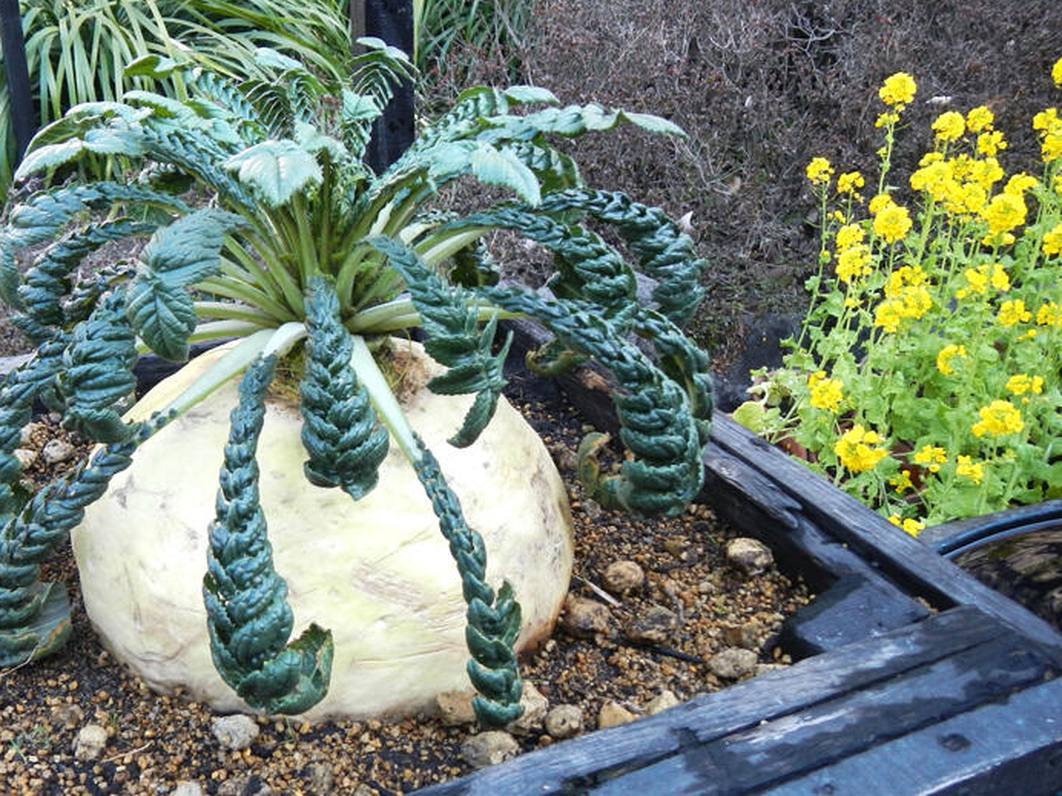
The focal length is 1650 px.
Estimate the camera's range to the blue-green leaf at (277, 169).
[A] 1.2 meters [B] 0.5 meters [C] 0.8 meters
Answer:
A
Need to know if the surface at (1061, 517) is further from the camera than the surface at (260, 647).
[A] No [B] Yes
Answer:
B
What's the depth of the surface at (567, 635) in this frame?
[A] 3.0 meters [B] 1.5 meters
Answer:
B
